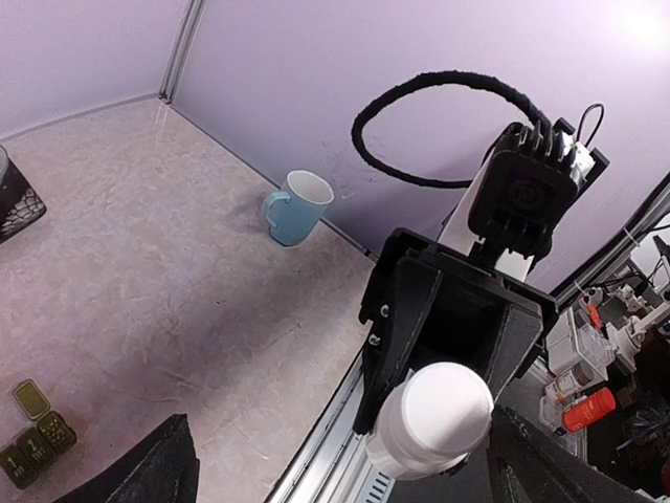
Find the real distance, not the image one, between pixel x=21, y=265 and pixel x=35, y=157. 23.9cm
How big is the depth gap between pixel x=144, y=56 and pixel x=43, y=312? 34.0cm
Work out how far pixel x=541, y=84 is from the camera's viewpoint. 51.3cm
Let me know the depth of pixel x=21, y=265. 35.9cm
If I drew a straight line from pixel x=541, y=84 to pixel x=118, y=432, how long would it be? 77.0cm
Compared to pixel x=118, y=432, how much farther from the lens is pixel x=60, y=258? 9.1cm
